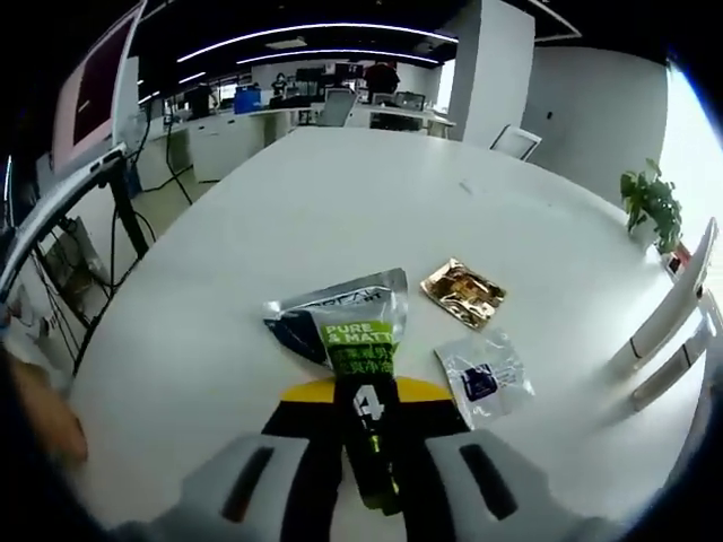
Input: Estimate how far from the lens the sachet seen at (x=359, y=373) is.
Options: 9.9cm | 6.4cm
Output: 9.9cm
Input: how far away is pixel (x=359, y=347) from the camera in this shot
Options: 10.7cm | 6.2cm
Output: 10.7cm
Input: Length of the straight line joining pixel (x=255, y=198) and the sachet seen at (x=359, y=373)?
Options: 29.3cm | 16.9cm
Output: 29.3cm
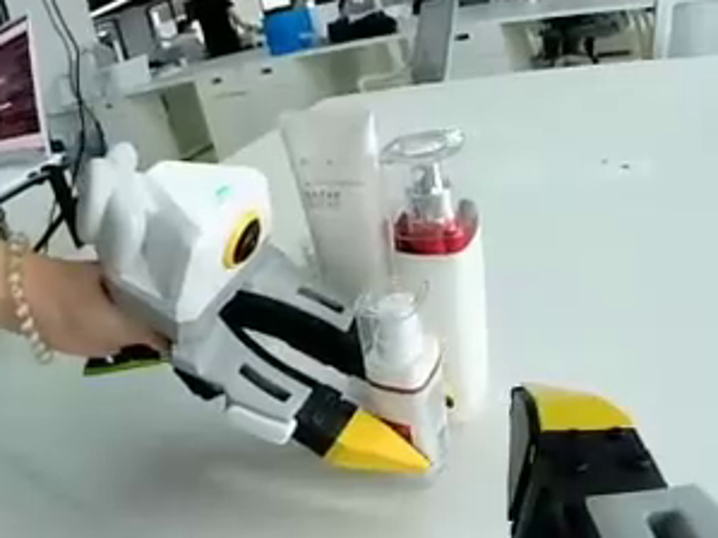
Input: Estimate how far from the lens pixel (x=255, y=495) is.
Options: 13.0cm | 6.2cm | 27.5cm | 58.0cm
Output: 27.5cm
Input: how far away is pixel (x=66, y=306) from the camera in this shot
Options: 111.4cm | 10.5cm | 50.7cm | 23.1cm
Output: 23.1cm
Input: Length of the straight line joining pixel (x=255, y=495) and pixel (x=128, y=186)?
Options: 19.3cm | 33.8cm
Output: 19.3cm
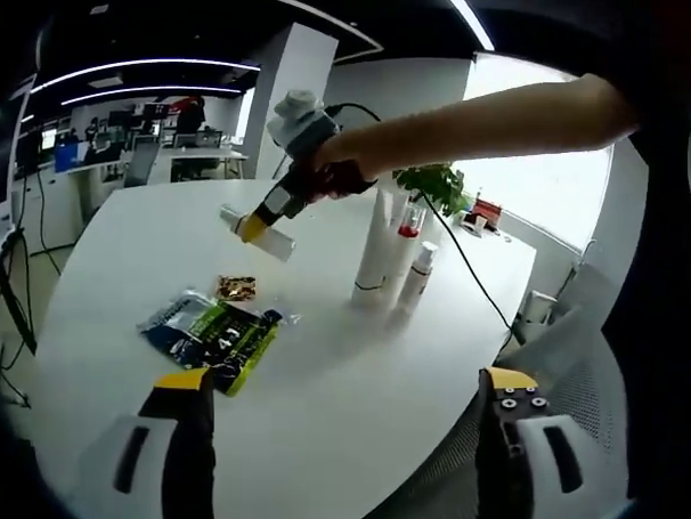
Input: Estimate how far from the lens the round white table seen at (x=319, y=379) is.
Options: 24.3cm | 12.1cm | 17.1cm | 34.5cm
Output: 24.3cm
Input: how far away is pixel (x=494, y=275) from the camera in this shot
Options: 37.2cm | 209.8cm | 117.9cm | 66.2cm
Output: 66.2cm
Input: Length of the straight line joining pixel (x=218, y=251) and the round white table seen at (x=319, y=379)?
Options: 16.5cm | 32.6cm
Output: 32.6cm
